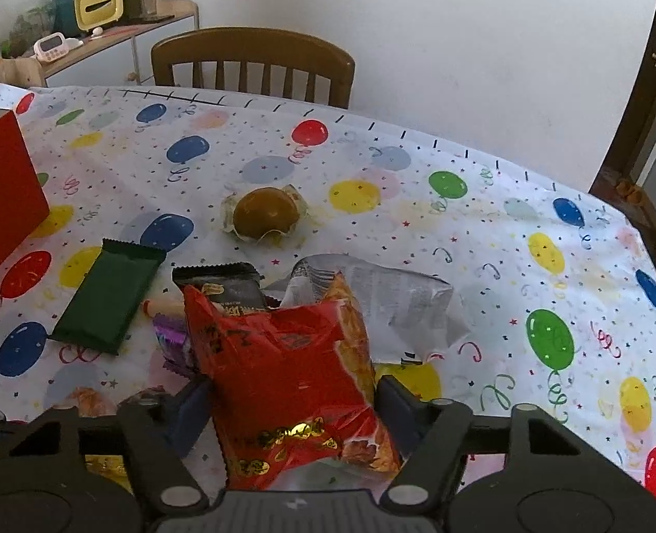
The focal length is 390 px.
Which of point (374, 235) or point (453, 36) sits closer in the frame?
point (374, 235)

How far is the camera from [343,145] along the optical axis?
0.39 meters

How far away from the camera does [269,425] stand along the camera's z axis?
0.12m

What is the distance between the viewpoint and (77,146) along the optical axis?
370mm

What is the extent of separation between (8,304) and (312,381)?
9.53 inches

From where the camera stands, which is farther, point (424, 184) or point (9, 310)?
point (424, 184)

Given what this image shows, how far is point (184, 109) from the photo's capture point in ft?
1.42

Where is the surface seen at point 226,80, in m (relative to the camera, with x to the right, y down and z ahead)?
(-0.218, -0.418, 0.776)

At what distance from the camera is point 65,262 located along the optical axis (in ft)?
0.80

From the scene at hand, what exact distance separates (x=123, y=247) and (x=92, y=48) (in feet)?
2.37

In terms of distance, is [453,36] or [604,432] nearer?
[604,432]

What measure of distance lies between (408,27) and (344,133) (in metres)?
0.69

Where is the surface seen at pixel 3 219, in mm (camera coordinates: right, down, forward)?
(-260, -44, 232)

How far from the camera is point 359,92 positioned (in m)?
1.04

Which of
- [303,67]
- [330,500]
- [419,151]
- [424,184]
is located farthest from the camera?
[303,67]

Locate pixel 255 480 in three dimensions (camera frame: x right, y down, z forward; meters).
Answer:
(-0.024, 0.073, 0.116)

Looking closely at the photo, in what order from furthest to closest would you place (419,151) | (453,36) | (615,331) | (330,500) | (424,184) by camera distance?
(453,36)
(419,151)
(424,184)
(615,331)
(330,500)

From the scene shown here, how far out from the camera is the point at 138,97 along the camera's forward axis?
1.492ft

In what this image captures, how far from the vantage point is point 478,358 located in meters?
0.23

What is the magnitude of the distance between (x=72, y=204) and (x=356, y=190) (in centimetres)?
25.9

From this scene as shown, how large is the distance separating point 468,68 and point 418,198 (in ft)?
2.59

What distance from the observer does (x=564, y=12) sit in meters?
0.69

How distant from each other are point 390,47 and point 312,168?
0.78 meters
